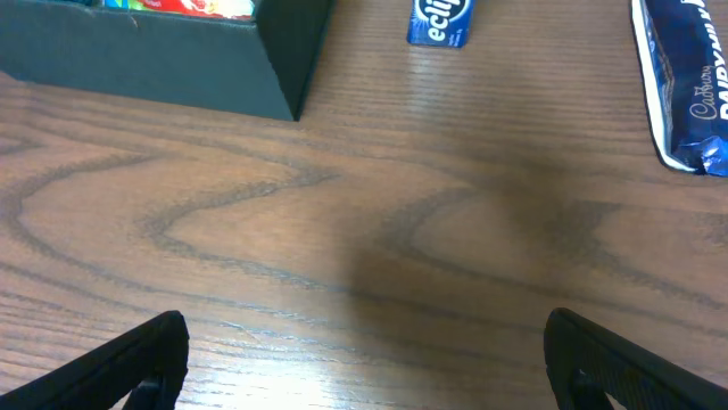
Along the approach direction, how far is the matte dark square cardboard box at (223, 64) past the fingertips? 129 millimetres.
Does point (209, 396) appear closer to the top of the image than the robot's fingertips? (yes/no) No.
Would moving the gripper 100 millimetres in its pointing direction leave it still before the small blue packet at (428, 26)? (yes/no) Yes.
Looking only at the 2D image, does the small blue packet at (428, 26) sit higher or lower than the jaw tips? Higher.
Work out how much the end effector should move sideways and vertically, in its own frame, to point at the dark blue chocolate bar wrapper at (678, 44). 183 millimetres right, then 67 millimetres up.
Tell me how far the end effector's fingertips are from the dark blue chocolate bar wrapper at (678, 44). 253 millimetres.
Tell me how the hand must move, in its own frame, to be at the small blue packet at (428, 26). 41 millimetres right, then 76 millimetres up, then 183 millimetres forward.
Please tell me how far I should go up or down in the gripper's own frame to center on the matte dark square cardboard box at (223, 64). 58 millimetres up.
